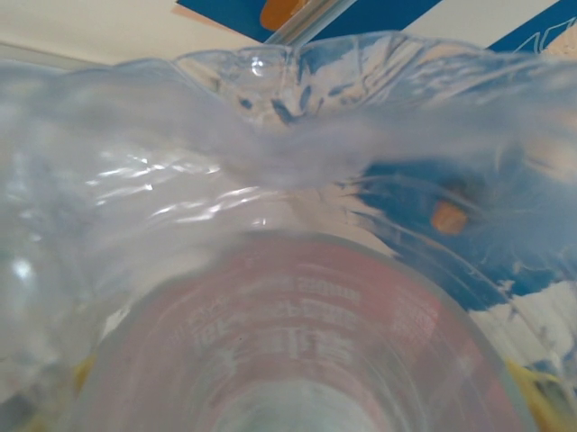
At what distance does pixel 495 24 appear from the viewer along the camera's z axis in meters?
0.57

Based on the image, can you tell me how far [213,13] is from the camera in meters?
0.55

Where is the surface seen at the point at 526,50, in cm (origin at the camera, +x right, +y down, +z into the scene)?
(38.0, -26.5, 56.3)

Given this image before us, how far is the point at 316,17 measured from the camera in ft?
2.21

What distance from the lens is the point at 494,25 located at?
57.5cm

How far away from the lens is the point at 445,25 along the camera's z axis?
0.60 metres

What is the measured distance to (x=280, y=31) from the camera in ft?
2.28

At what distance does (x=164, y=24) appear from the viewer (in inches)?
20.14

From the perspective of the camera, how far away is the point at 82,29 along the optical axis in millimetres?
444

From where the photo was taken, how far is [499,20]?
57.2cm
